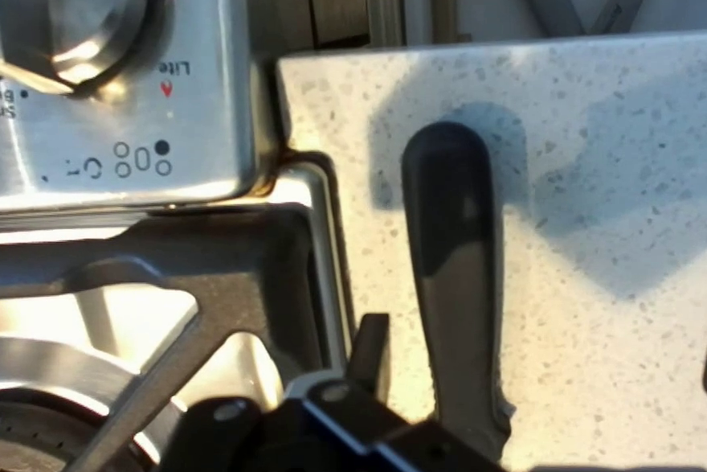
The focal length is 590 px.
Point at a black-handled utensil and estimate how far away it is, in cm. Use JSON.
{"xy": [455, 277], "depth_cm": 19.8}
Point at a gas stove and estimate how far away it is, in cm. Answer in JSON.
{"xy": [215, 240], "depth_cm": 17.6}
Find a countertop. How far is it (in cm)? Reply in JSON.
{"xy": [602, 389], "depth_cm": 24.3}
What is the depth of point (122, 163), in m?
0.169
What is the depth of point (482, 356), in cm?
21.3
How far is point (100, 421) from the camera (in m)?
0.260
